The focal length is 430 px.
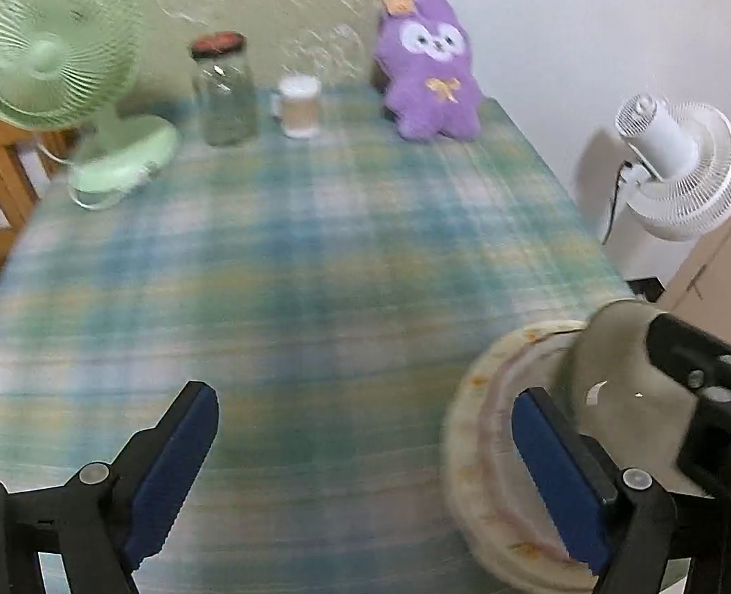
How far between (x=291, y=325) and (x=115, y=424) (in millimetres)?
172

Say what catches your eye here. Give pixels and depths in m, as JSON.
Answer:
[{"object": "bowl", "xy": [614, 363], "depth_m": 0.180}]

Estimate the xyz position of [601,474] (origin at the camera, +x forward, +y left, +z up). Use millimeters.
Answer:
(75, -50, -38)

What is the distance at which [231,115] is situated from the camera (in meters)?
0.483

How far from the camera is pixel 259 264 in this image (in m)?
0.398

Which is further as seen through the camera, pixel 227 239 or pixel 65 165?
pixel 65 165

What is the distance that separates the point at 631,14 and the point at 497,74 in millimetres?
307

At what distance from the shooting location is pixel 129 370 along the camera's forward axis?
0.317 m

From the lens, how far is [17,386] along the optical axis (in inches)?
11.43

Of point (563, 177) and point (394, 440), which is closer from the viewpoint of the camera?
point (394, 440)

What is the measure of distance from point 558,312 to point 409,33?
0.401 metres

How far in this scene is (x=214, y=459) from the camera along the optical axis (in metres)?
0.281

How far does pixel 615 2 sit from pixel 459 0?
0.304 meters

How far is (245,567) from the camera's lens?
0.235 m

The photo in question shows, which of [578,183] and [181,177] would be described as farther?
[578,183]

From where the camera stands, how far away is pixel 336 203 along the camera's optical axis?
0.455 metres

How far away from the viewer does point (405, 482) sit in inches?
11.01

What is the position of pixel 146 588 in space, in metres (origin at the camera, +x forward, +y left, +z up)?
(0.213, 0.149, -0.203)
